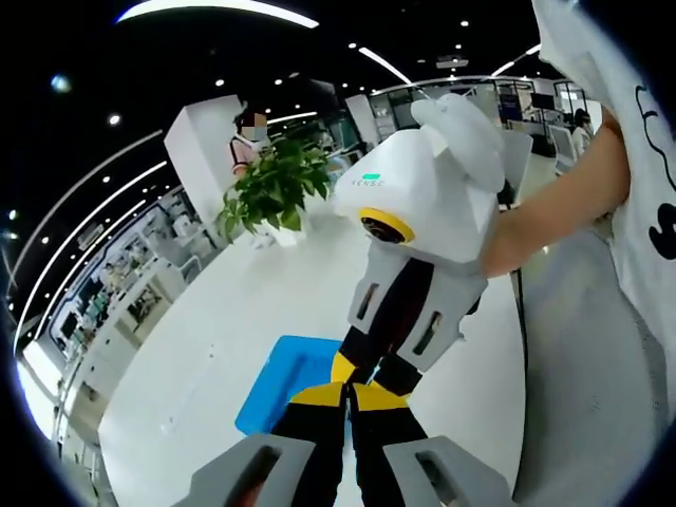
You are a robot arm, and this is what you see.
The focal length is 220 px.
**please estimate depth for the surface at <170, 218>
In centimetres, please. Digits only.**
362.0

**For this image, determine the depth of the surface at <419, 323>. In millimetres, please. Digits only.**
122

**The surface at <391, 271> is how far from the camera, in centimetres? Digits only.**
14.3

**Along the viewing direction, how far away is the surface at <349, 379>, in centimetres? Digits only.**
14.1

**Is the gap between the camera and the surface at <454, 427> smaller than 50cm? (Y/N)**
Y

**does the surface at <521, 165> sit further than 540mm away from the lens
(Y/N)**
Y

